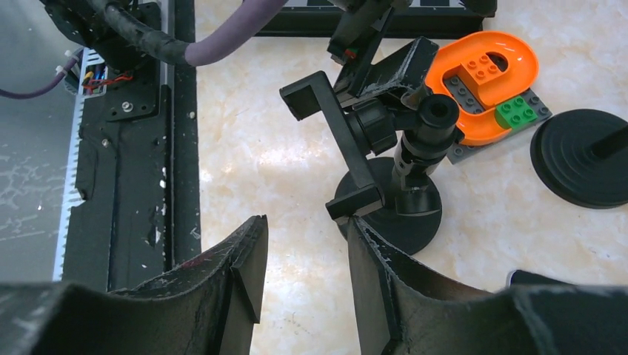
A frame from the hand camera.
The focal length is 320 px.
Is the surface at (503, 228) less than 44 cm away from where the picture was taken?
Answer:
Yep.
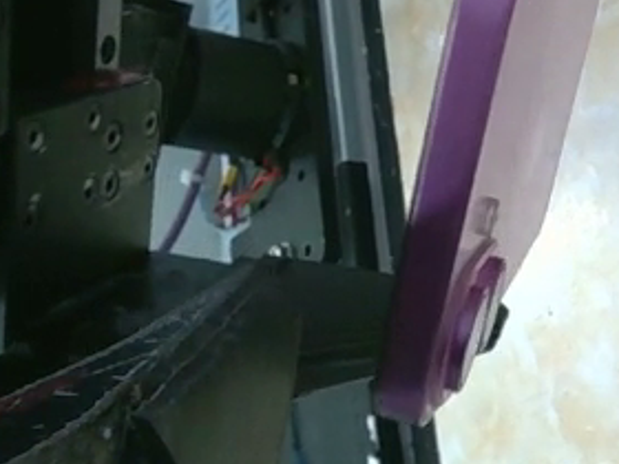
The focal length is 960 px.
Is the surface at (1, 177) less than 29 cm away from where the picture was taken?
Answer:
Yep.
